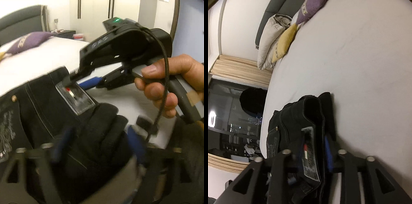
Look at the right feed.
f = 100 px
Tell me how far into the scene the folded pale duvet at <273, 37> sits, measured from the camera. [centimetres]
approximately 133.0 centimetres
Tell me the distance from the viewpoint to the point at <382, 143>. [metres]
approximately 0.110 metres
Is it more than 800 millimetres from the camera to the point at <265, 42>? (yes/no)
yes
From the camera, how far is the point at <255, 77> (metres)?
approximately 2.513 metres
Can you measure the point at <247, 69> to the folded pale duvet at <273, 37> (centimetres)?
approximately 169.8 centimetres
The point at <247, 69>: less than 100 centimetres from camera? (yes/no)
no
